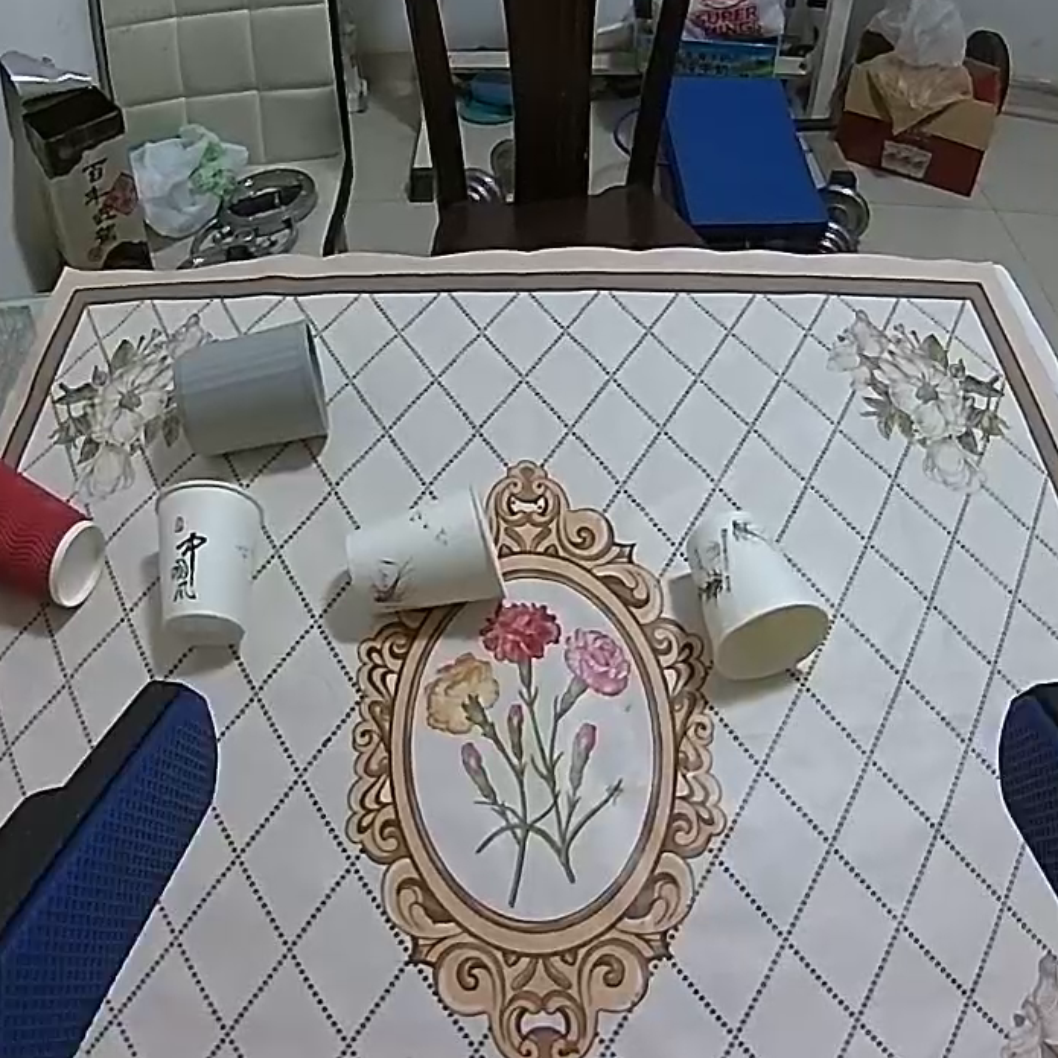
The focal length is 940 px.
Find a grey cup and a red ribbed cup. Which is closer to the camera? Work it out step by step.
Grey cup: at (254, 387), depth ≈ 61.8 cm
Red ribbed cup: at (11, 527), depth ≈ 52.6 cm
Depths: 52.6 < 61.8
Closer: red ribbed cup
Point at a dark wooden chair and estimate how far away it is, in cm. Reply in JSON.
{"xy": [553, 57], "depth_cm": 129.7}
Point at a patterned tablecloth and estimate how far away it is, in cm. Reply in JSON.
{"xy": [768, 909], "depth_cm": 47.0}
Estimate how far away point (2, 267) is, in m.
1.08
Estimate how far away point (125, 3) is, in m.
1.26
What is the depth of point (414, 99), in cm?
238.7
